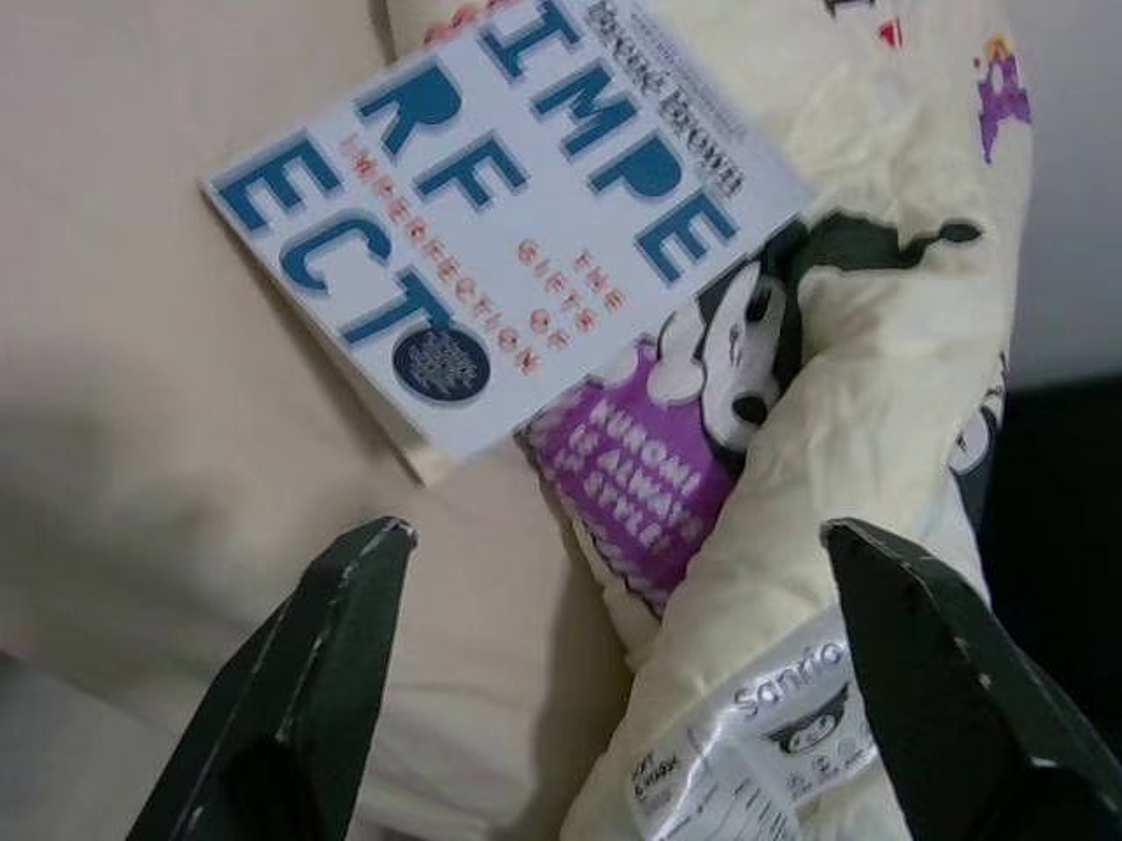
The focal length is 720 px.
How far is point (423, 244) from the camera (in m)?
0.274
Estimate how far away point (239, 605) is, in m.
0.270
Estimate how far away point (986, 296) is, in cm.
32.5
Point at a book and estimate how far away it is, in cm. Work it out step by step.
Pixel: (504, 209)
Opposite edges: (409, 58), (623, 348)
Size in pixels = √((623 - 409)² + (348 - 58)²) = 360 px
Actual size ≈ 14.6 cm
Distance from the camera = focal length · actual size / size in pixels = 720 · 14.6 / 360 = 29.2 cm
